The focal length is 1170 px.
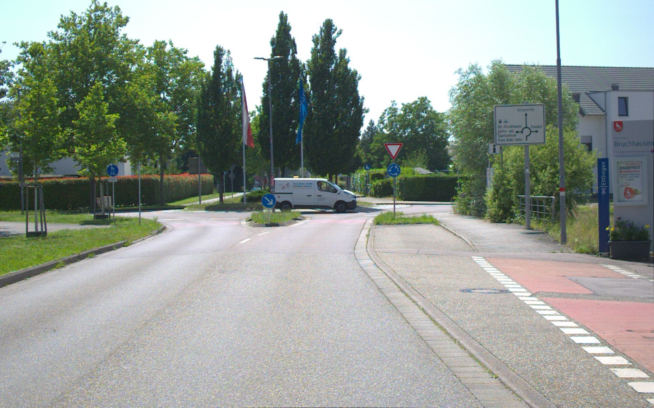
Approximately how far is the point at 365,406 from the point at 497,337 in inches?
152

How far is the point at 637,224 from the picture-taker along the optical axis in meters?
26.9

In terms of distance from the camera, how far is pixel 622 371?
31.3 feet

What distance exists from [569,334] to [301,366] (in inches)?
134

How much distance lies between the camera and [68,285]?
19.2 metres

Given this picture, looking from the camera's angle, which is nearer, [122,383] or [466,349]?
[122,383]

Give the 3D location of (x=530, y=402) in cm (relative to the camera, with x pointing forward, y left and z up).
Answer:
(828, -146, -143)

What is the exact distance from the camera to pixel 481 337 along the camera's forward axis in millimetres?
11821

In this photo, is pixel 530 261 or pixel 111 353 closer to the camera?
pixel 111 353

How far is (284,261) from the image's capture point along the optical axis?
23.5 metres

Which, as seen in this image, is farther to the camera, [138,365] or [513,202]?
[513,202]

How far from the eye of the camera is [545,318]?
1351cm

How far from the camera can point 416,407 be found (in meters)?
8.05

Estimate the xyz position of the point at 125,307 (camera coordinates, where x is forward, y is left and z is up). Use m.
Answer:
(15.05, 2.57, -1.38)

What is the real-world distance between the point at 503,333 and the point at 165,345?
3.49 meters

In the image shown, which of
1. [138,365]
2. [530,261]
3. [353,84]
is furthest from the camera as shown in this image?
[353,84]

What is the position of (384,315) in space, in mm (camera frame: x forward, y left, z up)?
(13991, -717, -1378)

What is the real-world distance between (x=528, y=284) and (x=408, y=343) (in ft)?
25.6

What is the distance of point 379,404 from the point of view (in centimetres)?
824

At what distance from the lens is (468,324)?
12832mm

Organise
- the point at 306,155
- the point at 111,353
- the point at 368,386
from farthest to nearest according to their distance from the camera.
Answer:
the point at 306,155, the point at 111,353, the point at 368,386

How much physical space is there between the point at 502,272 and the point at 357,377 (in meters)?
12.3

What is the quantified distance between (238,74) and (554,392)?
65657 millimetres
